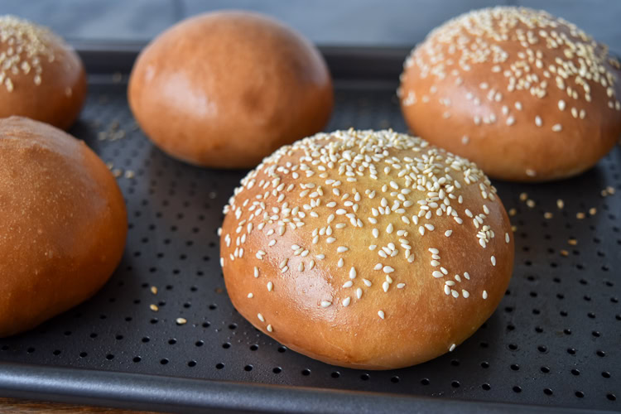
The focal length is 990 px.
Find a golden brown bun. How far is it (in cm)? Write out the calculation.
Position in the image: (357, 199)
Opposite edges: (220, 239), (511, 259)
Size in the image = √((511 - 220)² + (259 - 239)²) = 292 px
Physical size ≈ 9.8 cm
Distance = focal length · physical size / size in the image = 990 · 9.8 / 292 = 33.2 cm
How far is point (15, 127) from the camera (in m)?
0.361
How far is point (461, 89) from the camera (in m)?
0.428
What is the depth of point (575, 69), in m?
0.424
